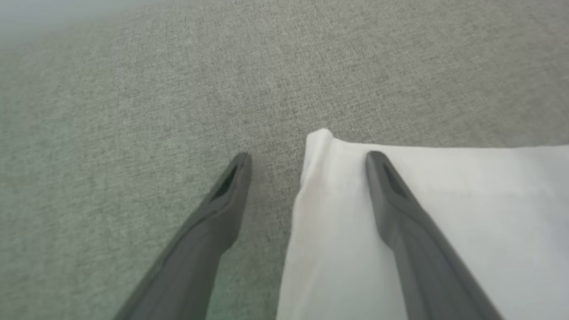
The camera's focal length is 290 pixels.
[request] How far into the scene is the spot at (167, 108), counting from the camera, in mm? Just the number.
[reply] 96
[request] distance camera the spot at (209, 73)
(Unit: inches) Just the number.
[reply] 4
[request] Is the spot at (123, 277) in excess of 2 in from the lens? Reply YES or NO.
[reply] YES
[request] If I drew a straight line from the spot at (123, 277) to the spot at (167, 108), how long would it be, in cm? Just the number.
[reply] 5
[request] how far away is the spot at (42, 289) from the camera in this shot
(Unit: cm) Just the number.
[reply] 8
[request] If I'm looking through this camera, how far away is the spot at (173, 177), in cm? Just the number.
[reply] 9
